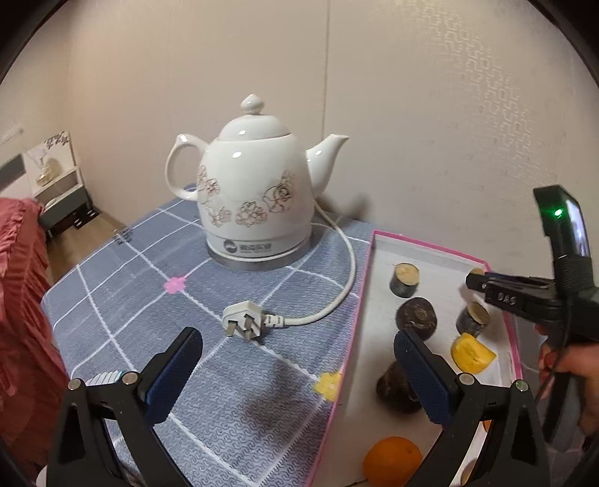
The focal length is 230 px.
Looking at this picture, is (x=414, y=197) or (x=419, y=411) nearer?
(x=419, y=411)

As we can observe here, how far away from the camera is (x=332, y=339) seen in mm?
207

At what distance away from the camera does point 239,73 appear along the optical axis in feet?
1.02

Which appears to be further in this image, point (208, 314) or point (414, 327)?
point (208, 314)

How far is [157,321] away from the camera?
210 millimetres

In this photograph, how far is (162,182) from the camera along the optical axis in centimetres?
61.0

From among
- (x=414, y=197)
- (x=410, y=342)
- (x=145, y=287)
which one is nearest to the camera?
(x=410, y=342)

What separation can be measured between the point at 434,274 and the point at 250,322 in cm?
24.4

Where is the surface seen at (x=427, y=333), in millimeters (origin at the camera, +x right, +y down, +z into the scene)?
(124, 69, 188)

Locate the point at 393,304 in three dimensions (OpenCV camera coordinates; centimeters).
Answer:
(10.6, 4.8, 23.8)

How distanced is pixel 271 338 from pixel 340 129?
310 millimetres

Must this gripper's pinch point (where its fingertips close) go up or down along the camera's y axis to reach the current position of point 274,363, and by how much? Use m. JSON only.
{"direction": "down", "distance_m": 0.054}

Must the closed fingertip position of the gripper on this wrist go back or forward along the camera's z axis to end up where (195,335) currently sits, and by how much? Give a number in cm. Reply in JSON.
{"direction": "back", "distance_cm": 3.4}

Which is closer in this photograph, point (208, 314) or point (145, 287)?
point (208, 314)

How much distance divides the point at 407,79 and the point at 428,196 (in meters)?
0.18

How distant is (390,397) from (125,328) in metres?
0.27

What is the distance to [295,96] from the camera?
30.6 centimetres

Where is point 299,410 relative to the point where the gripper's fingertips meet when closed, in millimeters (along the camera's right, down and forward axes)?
(1, 82, 22)

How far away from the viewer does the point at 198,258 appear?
292mm

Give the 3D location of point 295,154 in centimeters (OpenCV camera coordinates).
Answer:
(-0.3, -11.6, 23.1)

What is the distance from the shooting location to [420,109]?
0.23 m

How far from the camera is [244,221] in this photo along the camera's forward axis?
23.4 cm

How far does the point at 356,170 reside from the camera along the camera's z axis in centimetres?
34.1

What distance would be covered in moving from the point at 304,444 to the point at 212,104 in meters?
0.55

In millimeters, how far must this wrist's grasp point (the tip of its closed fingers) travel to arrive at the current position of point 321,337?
88

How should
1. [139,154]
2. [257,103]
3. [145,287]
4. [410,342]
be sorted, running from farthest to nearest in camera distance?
[139,154] → [145,287] → [257,103] → [410,342]
